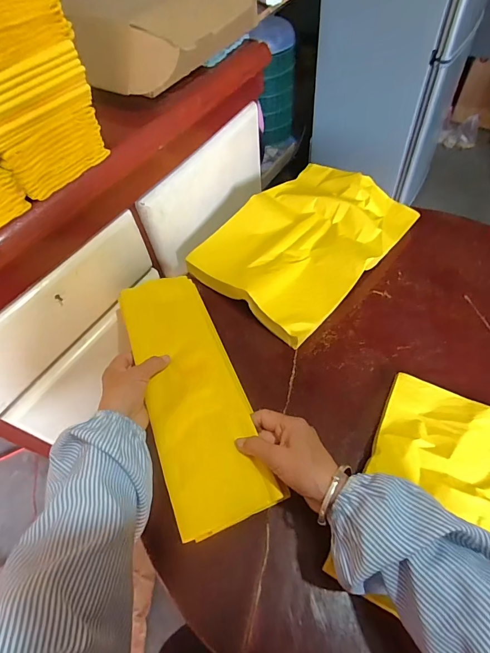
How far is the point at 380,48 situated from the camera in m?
1.031

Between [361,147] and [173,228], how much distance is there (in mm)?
924

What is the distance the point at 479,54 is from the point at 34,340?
2.037m

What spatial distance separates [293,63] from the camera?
1.292 m

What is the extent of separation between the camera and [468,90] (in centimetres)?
166.2

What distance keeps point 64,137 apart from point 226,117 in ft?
1.074

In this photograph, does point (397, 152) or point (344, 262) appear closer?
point (344, 262)

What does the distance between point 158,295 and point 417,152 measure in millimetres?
1045

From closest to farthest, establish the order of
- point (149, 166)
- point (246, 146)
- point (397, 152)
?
1. point (149, 166)
2. point (246, 146)
3. point (397, 152)

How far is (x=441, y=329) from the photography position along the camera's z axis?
55.8 cm

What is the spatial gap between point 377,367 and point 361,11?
1036 mm

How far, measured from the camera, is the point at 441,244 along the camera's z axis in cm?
65.3

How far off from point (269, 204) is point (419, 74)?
713 mm

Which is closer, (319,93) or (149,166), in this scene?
(149,166)

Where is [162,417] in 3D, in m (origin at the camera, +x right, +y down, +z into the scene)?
(-0.102, 0.113, 0.452)

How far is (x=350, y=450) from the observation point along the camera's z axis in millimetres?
474

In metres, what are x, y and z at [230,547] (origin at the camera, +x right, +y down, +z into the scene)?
(-0.017, 0.252, 0.414)

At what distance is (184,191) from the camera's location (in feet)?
2.107

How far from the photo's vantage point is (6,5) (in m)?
0.326

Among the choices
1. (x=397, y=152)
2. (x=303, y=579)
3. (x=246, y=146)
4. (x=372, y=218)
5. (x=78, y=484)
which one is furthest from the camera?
(x=397, y=152)

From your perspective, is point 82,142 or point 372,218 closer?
point 82,142

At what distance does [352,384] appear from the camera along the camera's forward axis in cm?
51.8

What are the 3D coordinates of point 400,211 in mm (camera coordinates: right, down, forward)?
(279, -206, 653)
